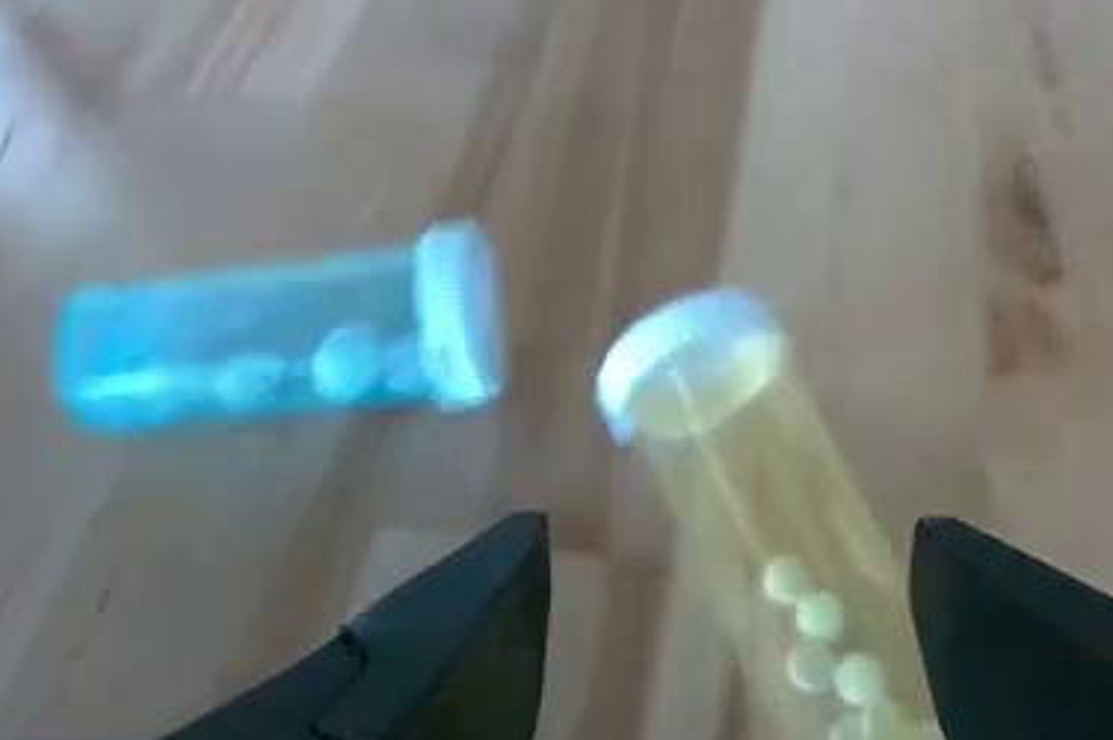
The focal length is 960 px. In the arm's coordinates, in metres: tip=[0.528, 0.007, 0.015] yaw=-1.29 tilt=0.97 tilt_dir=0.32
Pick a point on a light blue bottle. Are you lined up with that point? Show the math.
Light blue bottle: pixel (276, 356)
Spot straight below the gripper: (747, 640)
Error right in the picture: about -0.070 m
Error up in the picture: about 0.043 m
Picture right, in the arm's axes = (cos(yaw), sin(yaw)) = (cos(-1.29), sin(-1.29)) = (0.277, -0.961)
Picture up, in the arm's axes = (-sin(yaw), cos(yaw)) = (0.961, 0.277)
Move = error right * picture right + error up * picture up = -0.070 * (0.277, -0.961) + 0.043 * (0.961, 0.277) = (0.022, 0.079) m
Goal = tip + move = (0.528, 0.007) + (0.022, 0.079) = (0.550, 0.086) m
Length of the move = sqrt(0.022^2 + 0.079^2) = 0.082 m
Lined up (within 0.02 m)? 0.082 >= 0.02, so no
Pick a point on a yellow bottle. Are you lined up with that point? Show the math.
Yellow bottle: pixel (779, 584)
Spot straight below the gripper: (747, 640)
Error right in the picture: about 0.004 m
Error up in the picture: about 0.008 m
Picture right, in the arm's axes = (cos(yaw), sin(yaw)) = (cos(-1.29), sin(-1.29)) = (0.277, -0.961)
Picture up, in the arm's axes = (-sin(yaw), cos(yaw)) = (0.961, 0.277)
Move = error right * picture right + error up * picture up = 0.004 * (0.277, -0.961) + 0.008 * (0.961, 0.277) = (0.009, -0.002) m
Goal = tip + move = (0.528, 0.007) + (0.009, -0.002) = (0.537, 0.005) m
Length of the move = sqrt(0.009^2 + (-0.002)^2) = 0.009 m
Lined up (within 0.02 m)? 0.009 < 0.02, so yes
